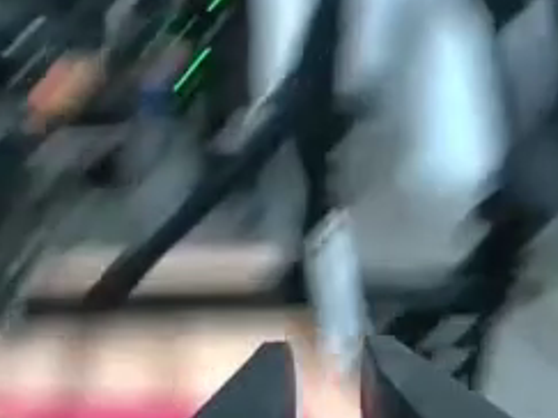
Q: Tell me whether the spot at pixel (432, 384) is closer to the camera than the spot at pixel (492, 63).
(1) No
(2) Yes
A: 2
Q: At what distance from the camera does the spot at pixel (276, 145) appear?
(1) 779 millimetres
(2) 357 millimetres
(3) 1696 millimetres
(4) 164 millimetres
A: 1
Q: Estimate the distance between the camera and the spot at pixel (239, 334).
(1) 346 millimetres
(2) 754 millimetres
A: 2
Q: What distance separates the spot at pixel (343, 276) from the camera?
(1) 774 millimetres
(2) 361 millimetres
A: 1
Q: what is distance between the spot at pixel (432, 384) and the spot at pixel (494, 143)
(1) 375 millimetres
(2) 1663 millimetres
(3) 3500 millimetres
(4) 790 millimetres
A: 4
